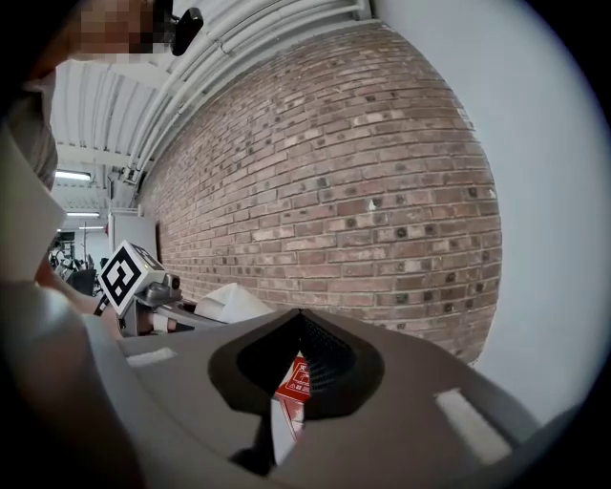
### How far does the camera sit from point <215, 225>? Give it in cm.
83.1

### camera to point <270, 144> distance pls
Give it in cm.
64.1

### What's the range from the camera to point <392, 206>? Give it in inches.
17.7

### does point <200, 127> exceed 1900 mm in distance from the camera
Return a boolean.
false

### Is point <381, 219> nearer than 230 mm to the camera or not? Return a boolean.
false

